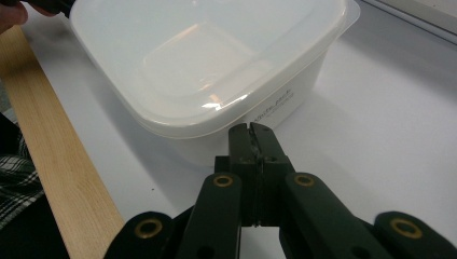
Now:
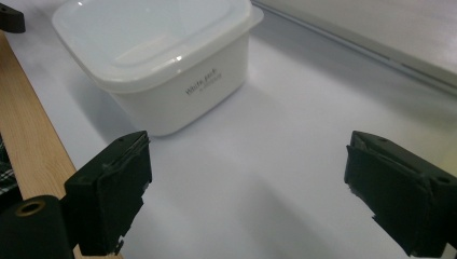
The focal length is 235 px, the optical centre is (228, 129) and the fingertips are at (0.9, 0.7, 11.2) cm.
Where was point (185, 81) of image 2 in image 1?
[255, 112]
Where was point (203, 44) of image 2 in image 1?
[287, 67]
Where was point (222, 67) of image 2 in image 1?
[297, 85]
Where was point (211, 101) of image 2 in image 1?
[274, 122]
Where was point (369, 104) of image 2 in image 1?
out of view
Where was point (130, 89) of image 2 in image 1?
[188, 135]
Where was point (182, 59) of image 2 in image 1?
[259, 91]
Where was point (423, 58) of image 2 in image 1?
out of view
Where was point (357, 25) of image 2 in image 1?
out of view
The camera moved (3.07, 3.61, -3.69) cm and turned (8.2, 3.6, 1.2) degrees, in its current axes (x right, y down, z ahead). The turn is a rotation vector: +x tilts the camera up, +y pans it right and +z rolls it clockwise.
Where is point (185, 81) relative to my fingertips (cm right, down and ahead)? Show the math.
Same point in image 1: (255, 112)
Lens distortion: small
With the camera's turn undone = (255, 112) rotated by (-8.2, -3.6, -1.2) degrees = (240, 145)
Parallax in y = 145 - 81 = 64 px
Pixels from centre = 145 - 129 = 16 px
Depth = (focal length × move down - pixels from centre × move ahead) / parallax = (235 × 3.61 - 16 × (-3.69)) / 64 = (848.35 - (-59.04)) / 64 = 907.39 / 64 = 14.2 cm
Right of the camera = (x - centre x) × depth / focal length = (185 - 228) × 14.2 / 235 = -2.6 cm
Down from the camera = (y - centre y) × depth / focal length = (81 - 129) × 14.2 / 235 = -2.9 cm
From the fingertips = (right, down, depth) - fingertips = (-2.6, -2.9, 14.2) - (0.9, 0.7, 11.2) = (-3.5, -3.6, 3.0) cm
Is that point where the fingertips would close? no
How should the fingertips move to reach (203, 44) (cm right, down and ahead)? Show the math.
Same point in image 1: (287, 67)
Lens distortion: small
With the camera's turn undone = (287, 67) rotated by (-8.2, -3.6, -1.2) degrees = (269, 101)
Parallax in x = 269 - 203 = 66 px
Pixels from centre = 269 - 228 = 41 px
Depth = (focal length × move right - pixels from centre × move ahead) / parallax = (235 × 3.07 - 41 × (-3.69)) / 66 = (721.45 - (-151.29)) / 66 = 872.74 / 66 = 13.2 cm
Right of the camera = (x - centre x) × depth / focal length = (203 - 228) × 13.2 / 235 = -1.4 cm
Down from the camera = (y - centre y) × depth / focal length = (44 - 129) × 13.2 / 235 = -4.8 cm
From the fingertips = (right, down, depth) - fingertips = (-1.4, -4.8, 13.2) - (0.9, 0.7, 11.2) = (-2.3, -5.5, 2.0) cm
Is that point where the fingertips would close? no
